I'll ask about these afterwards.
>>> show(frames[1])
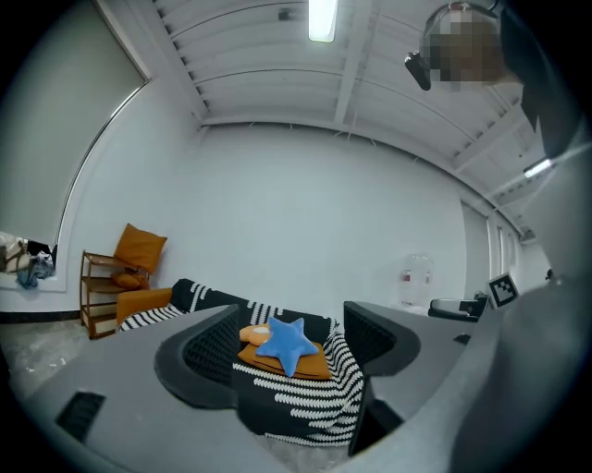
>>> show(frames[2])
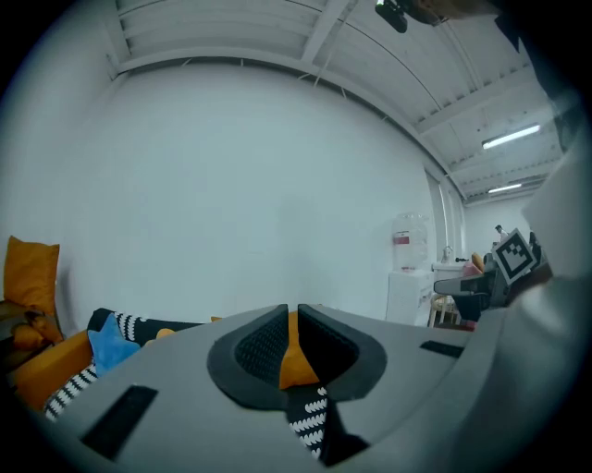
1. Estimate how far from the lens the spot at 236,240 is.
approx. 0.67m
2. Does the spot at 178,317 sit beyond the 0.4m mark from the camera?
yes
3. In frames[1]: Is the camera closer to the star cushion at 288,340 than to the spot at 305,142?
yes
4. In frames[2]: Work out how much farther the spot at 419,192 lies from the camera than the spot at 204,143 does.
approx. 0.76m
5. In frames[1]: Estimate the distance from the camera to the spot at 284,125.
approx. 1.62m
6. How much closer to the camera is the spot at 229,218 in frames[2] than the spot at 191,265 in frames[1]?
0.56m
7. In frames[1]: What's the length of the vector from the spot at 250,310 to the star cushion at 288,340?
approx. 0.50m
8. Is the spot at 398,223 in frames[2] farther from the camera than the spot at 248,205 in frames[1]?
no
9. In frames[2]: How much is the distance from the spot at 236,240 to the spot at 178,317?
approx. 0.50m
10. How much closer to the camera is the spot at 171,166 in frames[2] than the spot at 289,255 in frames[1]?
0.66m
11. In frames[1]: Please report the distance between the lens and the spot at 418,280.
approx. 0.92m
